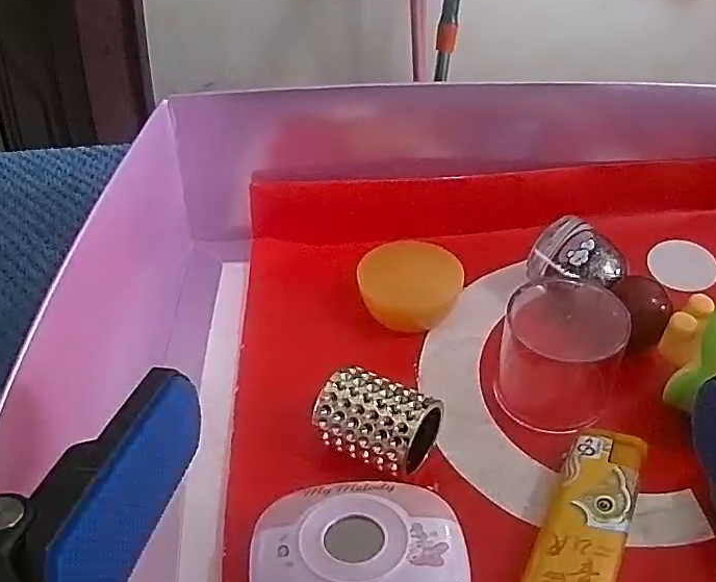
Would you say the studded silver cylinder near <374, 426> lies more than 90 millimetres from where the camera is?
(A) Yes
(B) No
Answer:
(A) Yes
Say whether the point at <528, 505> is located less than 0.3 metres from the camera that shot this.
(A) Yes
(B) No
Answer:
(A) Yes
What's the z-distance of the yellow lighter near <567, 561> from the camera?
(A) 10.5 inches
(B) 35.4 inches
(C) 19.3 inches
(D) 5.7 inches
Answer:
(D) 5.7 inches
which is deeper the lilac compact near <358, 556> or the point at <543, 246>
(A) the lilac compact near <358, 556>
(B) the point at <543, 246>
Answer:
(B) the point at <543, 246>
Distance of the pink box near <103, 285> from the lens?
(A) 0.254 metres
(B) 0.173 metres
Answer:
(B) 0.173 metres
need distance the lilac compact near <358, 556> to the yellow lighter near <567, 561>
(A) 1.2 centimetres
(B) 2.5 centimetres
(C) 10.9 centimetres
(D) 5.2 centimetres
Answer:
(D) 5.2 centimetres
